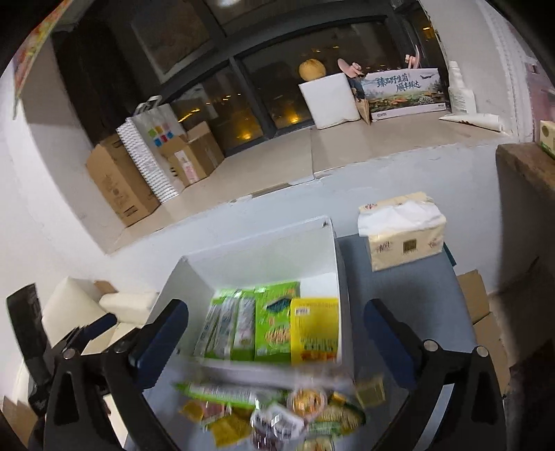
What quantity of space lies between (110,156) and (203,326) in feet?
2.402

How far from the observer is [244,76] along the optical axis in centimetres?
68.6

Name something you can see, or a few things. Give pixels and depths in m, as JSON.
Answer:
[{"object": "tissue pack", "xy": [402, 232], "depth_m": 0.264}, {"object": "yellow bag", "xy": [314, 329], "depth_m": 0.275}, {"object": "white box", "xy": [264, 249], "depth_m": 0.347}]

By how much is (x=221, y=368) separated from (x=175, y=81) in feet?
3.519

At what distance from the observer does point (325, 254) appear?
13.18 inches

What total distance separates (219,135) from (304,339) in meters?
0.944

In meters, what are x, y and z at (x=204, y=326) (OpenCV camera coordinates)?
(-0.129, 0.162, 0.363)

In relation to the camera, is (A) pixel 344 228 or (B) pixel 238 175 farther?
(B) pixel 238 175

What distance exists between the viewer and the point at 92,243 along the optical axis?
2.283 ft

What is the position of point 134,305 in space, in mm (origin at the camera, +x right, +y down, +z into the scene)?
(-630, 299, 791)

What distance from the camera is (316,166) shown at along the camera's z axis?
42.8 centimetres

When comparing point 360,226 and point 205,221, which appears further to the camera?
point 205,221

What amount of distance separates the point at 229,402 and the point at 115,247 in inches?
32.94

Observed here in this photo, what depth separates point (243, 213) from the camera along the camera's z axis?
47.9 cm

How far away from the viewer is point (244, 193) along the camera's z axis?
0.473 metres

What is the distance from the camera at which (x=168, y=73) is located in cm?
75.5

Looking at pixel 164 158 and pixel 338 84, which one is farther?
pixel 164 158

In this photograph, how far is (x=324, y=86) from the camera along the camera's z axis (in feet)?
1.801
